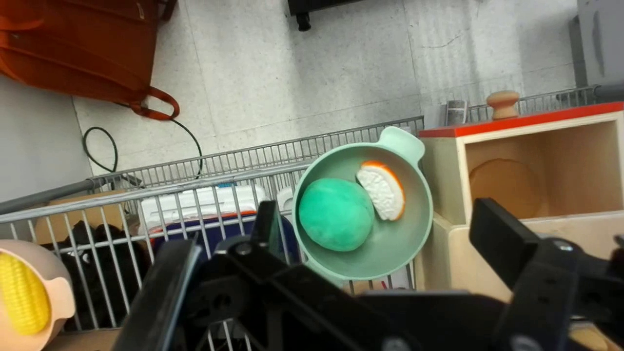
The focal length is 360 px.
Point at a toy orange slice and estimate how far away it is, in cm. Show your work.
Location: (382, 189)
Endpoints: (367, 161), (400, 217)
Size in the image = √((400 − 367)² + (217 − 161)²) = 65 px
Real size ≈ 5.7 cm
Distance = focal length × real size / size in the image = 360 × 5.7 / 65 = 31.6 cm
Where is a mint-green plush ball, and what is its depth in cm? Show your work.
Location: (337, 214)
Endpoints: (298, 205), (373, 224)
Size in the image = √((373 − 298)² + (224 − 205)²) = 77 px
Real size ≈ 6.4 cm
Distance = focal length × real size / size in the image = 360 × 6.4 / 77 = 29.9 cm
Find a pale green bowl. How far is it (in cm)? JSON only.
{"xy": [409, 253], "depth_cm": 30.7}
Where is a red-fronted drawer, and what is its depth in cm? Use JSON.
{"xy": [526, 120], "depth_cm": 24.5}
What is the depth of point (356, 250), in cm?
32.8
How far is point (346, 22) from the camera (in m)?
1.00
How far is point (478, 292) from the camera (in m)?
0.25
